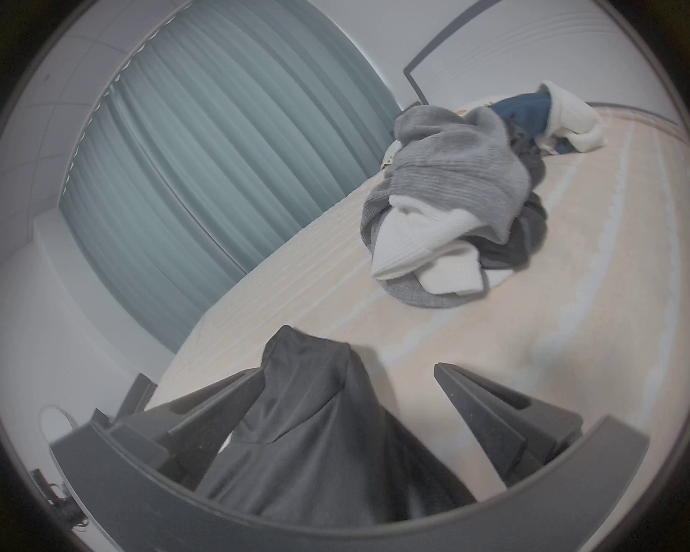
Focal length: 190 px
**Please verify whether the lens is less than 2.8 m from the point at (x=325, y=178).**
Yes.

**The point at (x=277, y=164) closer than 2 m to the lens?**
Yes.

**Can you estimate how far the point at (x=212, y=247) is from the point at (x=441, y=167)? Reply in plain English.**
distance from the point at (x=441, y=167) to the point at (x=212, y=247) is roughly 1.61 m

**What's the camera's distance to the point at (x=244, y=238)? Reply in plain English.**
The depth of the point at (x=244, y=238) is 1.28 m.

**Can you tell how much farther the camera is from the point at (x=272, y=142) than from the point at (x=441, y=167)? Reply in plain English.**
The point at (x=272, y=142) sits deeper in the scene than the point at (x=441, y=167), by 0.94 m.

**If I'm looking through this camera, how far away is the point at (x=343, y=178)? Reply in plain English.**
The distance between the lens and the point at (x=343, y=178) is 1.22 m.

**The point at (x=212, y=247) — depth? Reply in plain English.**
In this image, the depth of the point at (x=212, y=247) is roughly 1.27 m.

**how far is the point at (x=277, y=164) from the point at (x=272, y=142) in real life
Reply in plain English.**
The point at (x=272, y=142) and the point at (x=277, y=164) are 0.16 m apart.

